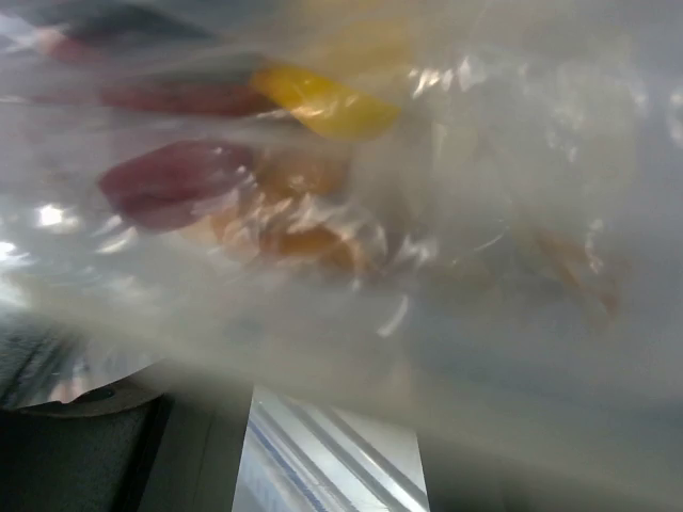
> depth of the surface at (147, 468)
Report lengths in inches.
Around 2.4 in
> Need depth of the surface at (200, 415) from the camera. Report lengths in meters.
Around 0.084 m
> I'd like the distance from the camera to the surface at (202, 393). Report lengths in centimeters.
Around 8.6 cm
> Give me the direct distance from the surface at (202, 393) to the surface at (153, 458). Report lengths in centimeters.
Around 2.4 cm
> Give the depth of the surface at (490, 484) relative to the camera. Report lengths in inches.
Around 2.7 in
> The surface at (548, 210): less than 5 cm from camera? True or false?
False
